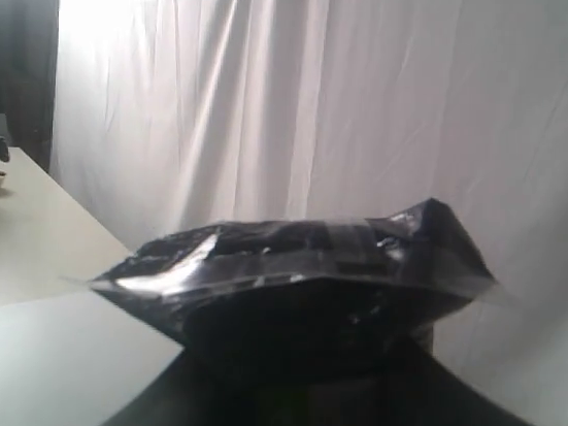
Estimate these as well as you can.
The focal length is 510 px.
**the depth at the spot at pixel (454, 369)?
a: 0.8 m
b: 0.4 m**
a

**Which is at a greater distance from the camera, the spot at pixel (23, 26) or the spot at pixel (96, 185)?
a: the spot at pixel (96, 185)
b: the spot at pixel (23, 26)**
b

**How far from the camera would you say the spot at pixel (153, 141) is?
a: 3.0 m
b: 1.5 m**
b

